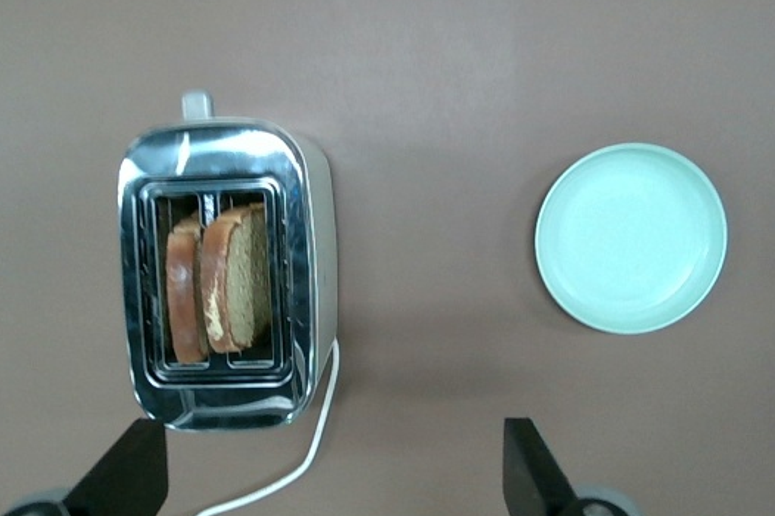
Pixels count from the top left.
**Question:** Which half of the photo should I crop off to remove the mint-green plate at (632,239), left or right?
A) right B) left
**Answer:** A

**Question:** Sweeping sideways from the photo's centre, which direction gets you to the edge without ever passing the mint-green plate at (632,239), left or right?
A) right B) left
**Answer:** B

